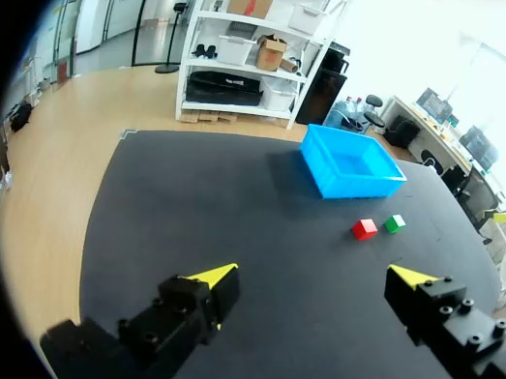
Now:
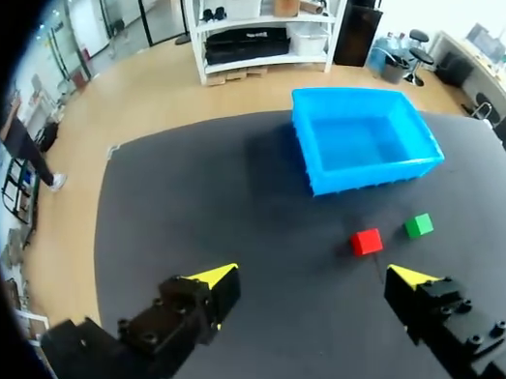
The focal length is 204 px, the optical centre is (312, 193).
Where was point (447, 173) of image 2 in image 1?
[407, 197]
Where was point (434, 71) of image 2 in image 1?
[383, 134]
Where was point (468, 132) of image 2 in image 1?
[420, 173]
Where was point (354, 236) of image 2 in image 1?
[357, 222]
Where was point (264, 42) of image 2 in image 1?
[240, 90]
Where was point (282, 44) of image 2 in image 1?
[255, 96]
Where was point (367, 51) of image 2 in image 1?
[326, 113]
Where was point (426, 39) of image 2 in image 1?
[379, 104]
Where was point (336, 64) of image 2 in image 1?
[297, 122]
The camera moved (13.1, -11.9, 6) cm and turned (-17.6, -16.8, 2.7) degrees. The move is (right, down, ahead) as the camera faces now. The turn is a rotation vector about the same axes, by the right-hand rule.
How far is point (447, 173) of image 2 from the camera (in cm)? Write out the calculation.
Match in image 1: (407, 197)
Lens distortion: too large to triangulate
Depth ≈ 37.0 cm
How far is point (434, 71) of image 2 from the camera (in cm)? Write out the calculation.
Match in image 1: (383, 134)
Lens distortion: too large to triangulate
Depth ≈ 208.2 cm
